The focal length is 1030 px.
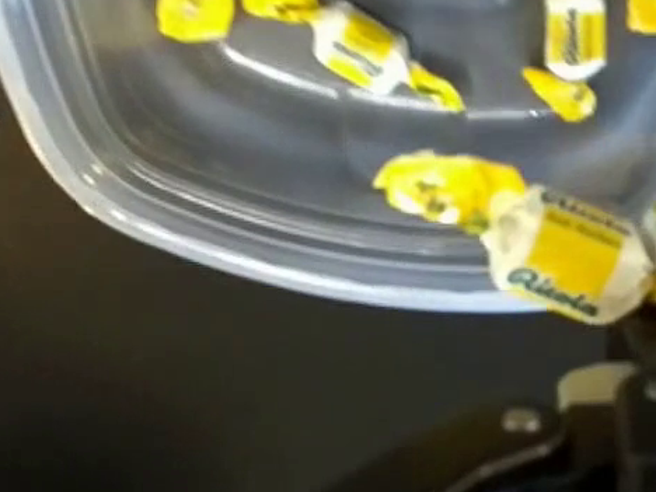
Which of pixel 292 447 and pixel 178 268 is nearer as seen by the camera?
pixel 178 268

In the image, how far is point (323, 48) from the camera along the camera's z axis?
0.864ft

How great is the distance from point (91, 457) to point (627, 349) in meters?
0.268

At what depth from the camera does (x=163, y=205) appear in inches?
9.78

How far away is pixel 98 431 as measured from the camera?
0.367 meters

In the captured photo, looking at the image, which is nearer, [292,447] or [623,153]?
[623,153]

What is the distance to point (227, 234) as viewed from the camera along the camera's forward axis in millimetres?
250

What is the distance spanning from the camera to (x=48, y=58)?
238 mm

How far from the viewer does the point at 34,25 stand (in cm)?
23.4

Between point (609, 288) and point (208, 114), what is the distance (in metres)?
0.151

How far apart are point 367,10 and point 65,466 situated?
0.672ft

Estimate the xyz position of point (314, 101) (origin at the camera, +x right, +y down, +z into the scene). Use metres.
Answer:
(-0.003, -0.039, 0.279)

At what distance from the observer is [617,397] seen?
12.4 cm

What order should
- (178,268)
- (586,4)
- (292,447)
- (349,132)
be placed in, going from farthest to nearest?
(292,447), (178,268), (349,132), (586,4)

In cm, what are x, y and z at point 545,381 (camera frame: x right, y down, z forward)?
(7.0, 4.4, 32.2)

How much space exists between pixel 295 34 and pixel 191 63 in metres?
0.028

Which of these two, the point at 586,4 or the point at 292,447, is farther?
the point at 292,447

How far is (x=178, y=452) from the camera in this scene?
36.5cm

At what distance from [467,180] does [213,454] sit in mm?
221

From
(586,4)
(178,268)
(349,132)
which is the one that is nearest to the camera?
(586,4)

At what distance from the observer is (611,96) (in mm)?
261

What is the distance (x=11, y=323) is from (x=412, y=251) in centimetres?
15.9

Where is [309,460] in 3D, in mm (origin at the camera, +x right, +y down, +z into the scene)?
(-6, 74, 357)
